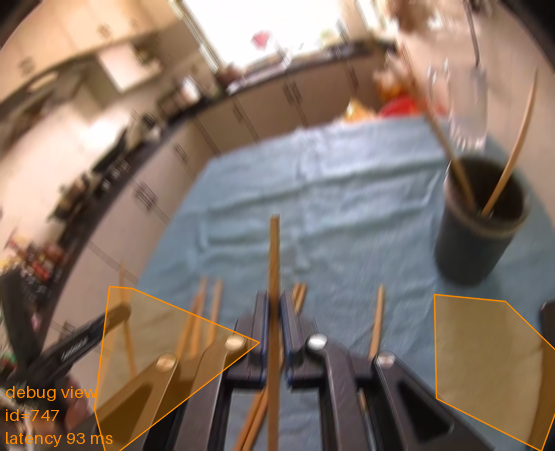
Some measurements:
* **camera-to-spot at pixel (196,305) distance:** 27 centimetres.
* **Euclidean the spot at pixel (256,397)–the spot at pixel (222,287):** 15 centimetres.
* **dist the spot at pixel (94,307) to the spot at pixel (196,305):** 80 centimetres.
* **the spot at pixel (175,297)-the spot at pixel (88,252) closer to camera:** The spot at pixel (175,297).
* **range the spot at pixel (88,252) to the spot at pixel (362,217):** 100 centimetres.
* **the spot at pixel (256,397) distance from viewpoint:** 16 centimetres.
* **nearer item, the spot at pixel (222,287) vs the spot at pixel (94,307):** The spot at pixel (222,287).
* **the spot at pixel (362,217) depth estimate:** 26 centimetres.
